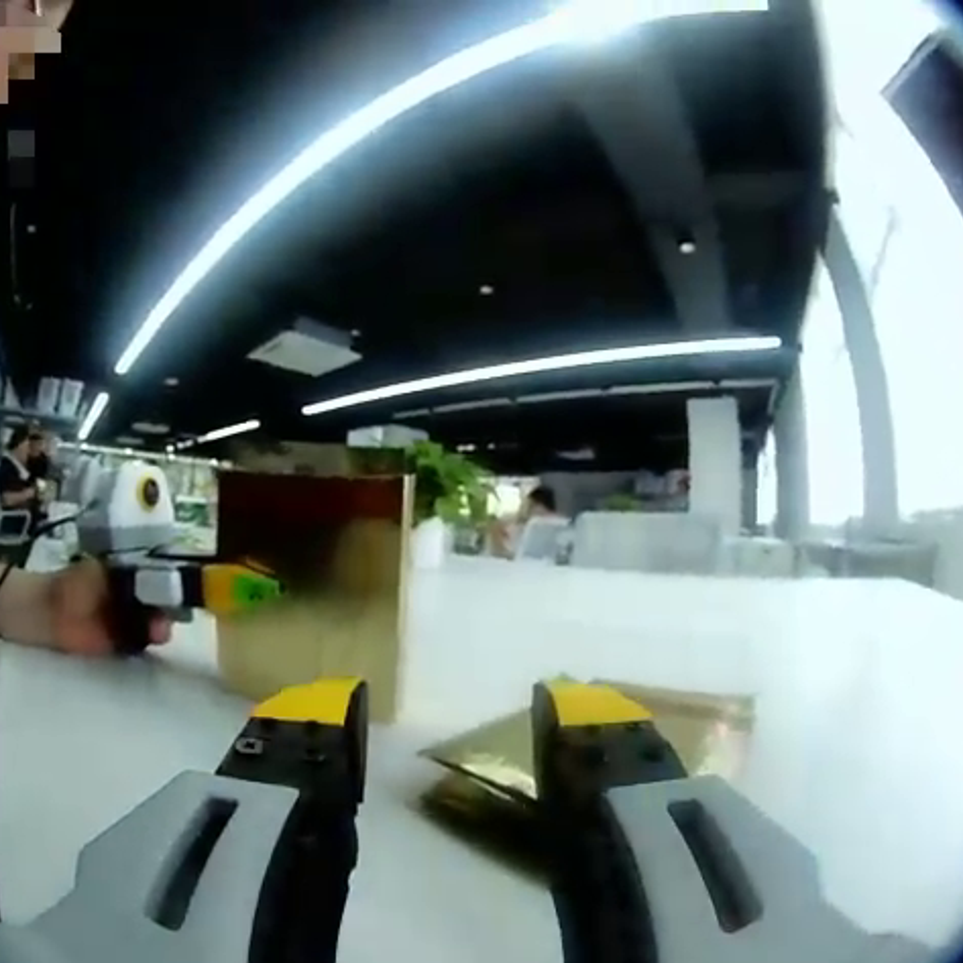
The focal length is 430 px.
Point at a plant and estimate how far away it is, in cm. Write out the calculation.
Location: (452, 489)
Edges: (450, 452), (450, 522)
Span in the image = 522 - 452 = 70 px
True span: about 16.3 cm
Distance from the camera = focal length * true span / span in the image = 430 * 16.3 / 70 = 100.1 cm
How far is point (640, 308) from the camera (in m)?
3.379
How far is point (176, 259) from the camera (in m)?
2.708
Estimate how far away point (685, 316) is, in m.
3.355
